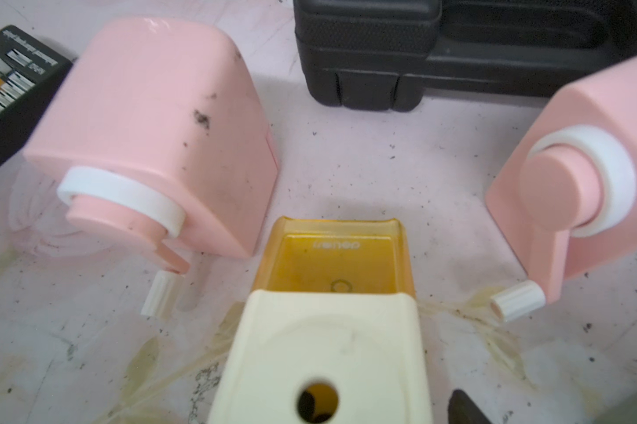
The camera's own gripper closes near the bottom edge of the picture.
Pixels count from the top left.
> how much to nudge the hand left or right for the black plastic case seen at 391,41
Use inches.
0.7 right
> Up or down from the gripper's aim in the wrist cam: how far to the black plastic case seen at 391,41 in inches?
4.1 up
